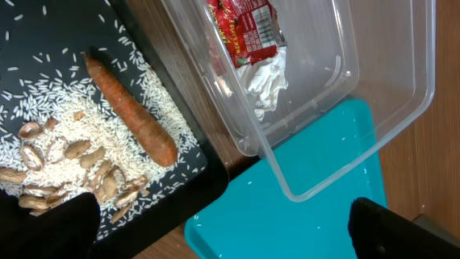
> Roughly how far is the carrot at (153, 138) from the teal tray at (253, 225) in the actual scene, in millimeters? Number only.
217
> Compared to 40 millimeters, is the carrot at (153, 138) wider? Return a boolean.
false
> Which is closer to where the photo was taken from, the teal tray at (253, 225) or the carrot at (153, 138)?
carrot
